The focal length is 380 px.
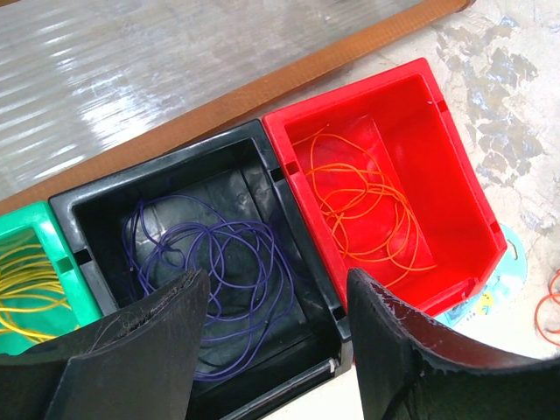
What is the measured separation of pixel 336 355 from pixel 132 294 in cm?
13.4

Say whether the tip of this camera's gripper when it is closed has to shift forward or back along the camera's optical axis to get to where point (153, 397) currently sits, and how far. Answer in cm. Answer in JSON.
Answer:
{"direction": "back", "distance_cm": 5.7}

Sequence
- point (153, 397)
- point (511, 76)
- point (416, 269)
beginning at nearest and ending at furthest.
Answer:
1. point (153, 397)
2. point (416, 269)
3. point (511, 76)

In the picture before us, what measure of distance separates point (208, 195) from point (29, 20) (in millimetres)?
179

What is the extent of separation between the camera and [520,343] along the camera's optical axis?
0.352m

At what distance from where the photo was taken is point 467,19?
374 mm

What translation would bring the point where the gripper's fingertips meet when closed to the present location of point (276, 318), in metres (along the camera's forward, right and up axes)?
(0.133, -0.001, -0.055)

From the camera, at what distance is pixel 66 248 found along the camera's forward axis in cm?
19.5

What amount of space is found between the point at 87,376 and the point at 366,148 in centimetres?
28.5

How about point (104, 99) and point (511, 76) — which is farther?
point (511, 76)

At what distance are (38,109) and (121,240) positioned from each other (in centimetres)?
11.4

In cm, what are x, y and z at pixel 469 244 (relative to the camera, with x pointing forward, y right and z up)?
(26.6, 13.8, -2.5)

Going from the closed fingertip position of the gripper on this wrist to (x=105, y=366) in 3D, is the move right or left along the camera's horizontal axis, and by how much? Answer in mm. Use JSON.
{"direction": "left", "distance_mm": 30}

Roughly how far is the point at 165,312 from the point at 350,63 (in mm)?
302

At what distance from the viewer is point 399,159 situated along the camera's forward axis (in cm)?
30.5

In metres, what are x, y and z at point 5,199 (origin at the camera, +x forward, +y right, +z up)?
(0.244, -0.174, 0.007)

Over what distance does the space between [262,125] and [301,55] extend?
0.456ft

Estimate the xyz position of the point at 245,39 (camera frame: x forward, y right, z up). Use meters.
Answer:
(0.315, -0.028, 0.141)

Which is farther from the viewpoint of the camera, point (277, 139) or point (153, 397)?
point (277, 139)

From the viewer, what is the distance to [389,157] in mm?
316

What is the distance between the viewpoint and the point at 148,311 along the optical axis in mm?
96

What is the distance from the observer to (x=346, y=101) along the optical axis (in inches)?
9.11

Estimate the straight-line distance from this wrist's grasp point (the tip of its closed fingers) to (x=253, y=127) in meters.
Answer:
0.102

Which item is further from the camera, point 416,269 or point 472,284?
point 416,269

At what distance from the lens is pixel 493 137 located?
0.368 meters

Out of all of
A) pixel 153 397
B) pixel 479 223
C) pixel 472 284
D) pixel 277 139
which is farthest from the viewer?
pixel 472 284

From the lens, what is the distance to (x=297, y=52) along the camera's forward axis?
0.324 metres
